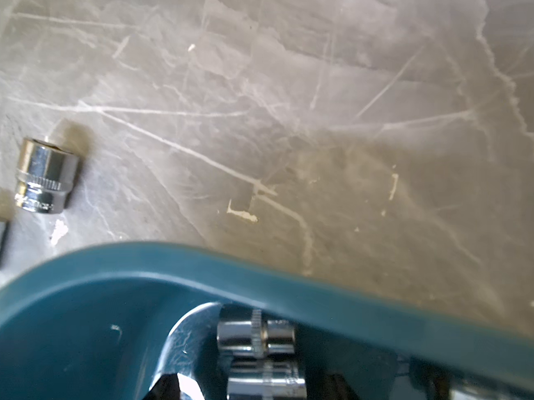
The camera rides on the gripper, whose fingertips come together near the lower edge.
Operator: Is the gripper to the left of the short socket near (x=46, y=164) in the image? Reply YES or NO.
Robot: NO.
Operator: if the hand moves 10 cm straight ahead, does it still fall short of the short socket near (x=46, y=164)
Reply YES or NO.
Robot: NO.
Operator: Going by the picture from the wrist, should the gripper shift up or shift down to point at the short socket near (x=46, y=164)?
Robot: up
